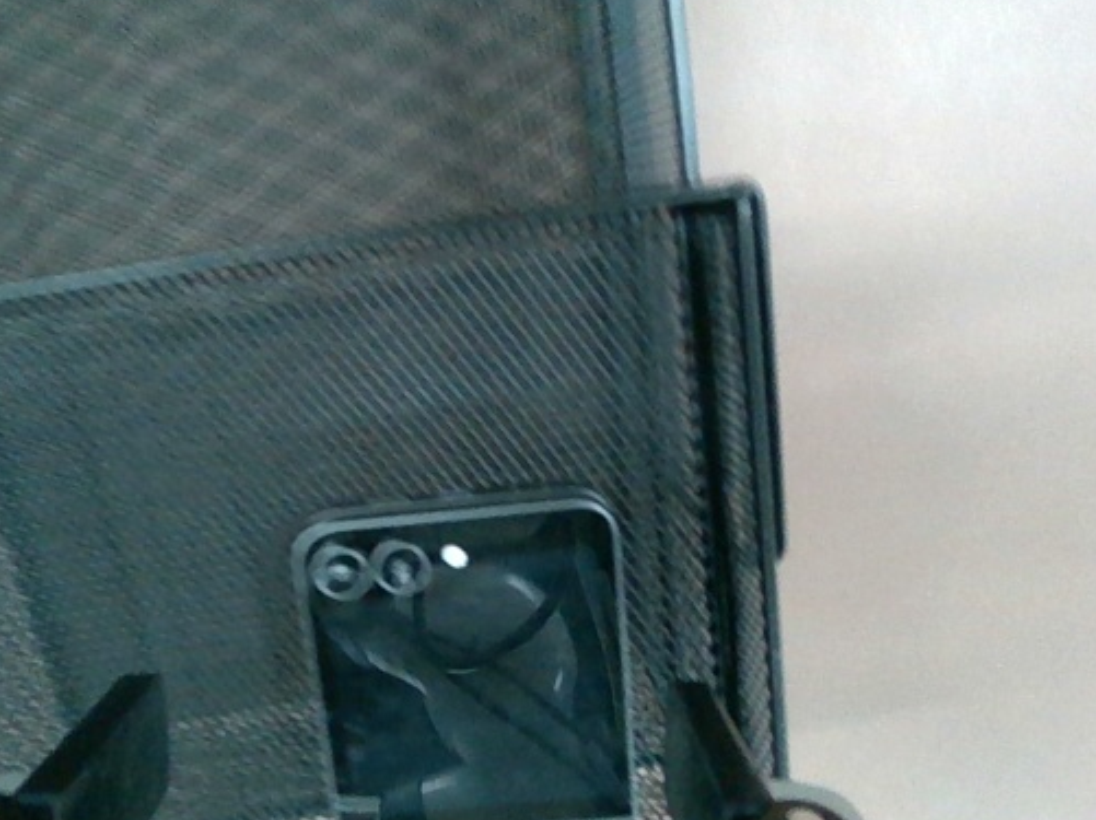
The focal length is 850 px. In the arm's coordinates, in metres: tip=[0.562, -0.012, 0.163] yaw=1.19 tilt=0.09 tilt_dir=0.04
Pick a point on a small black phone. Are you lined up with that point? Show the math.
Small black phone: at (471, 672)
Going straight down, the gripper lands at: (426, 636)
Offset right in the image ≈ 0.010 m
Offset up in the image ≈ -0.009 m
Image right, in the arm's axes = (cos(yaw), sin(yaw)) = (cos(1.19), sin(1.19)) = (0.372, 0.928)
Image up, in the arm's axes = (-sin(yaw), cos(yaw)) = (-0.928, 0.372)
Move = offset right × image right + offset up × image up = 0.010 × (0.372, 0.928) + (-0.009) × (-0.928, 0.372) = (0.012, 0.006) m
Target = tip + move = (0.562, -0.012) + (0.012, 0.006) = (0.574, -0.006) m
Distance to move = √(0.012² + 0.006²) = 0.013 m
Lined up (within 0.02 m)? 0.013 < 0.02, so yes
